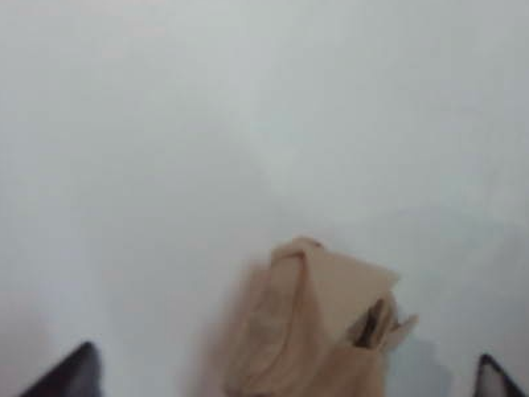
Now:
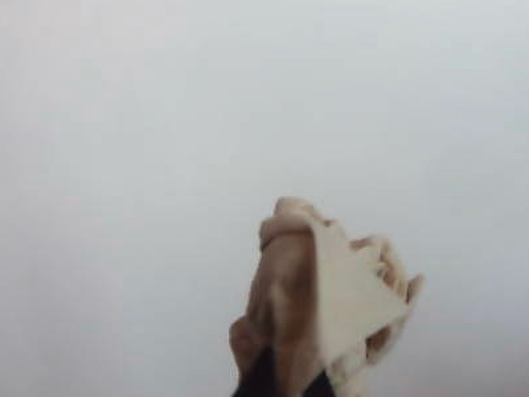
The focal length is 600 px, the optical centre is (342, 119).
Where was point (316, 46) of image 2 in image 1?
out of view
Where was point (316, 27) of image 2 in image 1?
out of view
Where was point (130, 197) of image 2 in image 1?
out of view
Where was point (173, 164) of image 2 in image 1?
out of view
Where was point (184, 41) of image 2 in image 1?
out of view
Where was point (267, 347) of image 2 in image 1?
on the gripper
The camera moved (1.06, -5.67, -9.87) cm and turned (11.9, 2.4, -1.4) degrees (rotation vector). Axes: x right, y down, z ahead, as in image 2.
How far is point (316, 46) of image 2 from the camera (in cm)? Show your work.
Same point in image 1: out of view, so can't triangulate
Estimated depth ≈ 32.2 cm
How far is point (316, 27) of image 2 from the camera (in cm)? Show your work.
Same point in image 1: out of view, so can't triangulate
Estimated depth ≈ 32.7 cm
